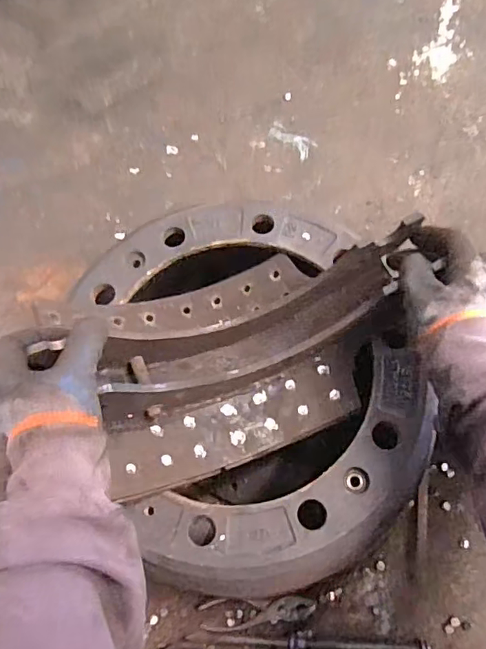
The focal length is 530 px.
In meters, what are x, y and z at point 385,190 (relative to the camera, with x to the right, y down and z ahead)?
(0.249, -0.234, 0.927)

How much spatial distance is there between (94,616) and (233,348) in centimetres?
30.9

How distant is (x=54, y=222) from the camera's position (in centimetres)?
95.0

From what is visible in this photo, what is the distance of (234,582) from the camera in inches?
19.19

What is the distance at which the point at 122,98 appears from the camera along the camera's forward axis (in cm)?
103.9

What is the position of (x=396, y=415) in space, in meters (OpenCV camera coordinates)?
(0.152, 0.090, 0.528)

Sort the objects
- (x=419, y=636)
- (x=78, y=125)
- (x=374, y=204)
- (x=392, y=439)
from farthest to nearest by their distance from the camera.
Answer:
(x=78, y=125) → (x=374, y=204) → (x=419, y=636) → (x=392, y=439)

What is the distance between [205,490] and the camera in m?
0.736

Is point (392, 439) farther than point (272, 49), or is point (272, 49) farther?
point (272, 49)

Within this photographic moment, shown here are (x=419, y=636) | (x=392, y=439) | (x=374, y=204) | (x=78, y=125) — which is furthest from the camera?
(x=78, y=125)

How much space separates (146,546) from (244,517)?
0.302 ft

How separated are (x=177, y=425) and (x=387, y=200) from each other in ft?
1.954

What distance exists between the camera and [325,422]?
554 millimetres

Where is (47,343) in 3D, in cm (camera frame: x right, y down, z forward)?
(-15.6, 1.5, 42.8)

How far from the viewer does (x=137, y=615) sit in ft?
1.213

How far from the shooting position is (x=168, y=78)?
1.053 meters

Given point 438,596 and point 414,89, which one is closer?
point 438,596

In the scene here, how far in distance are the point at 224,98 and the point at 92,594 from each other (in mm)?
929

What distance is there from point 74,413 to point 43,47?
100.1 centimetres

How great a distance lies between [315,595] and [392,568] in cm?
10.8

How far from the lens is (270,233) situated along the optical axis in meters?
0.614

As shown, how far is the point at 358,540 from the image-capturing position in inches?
19.08
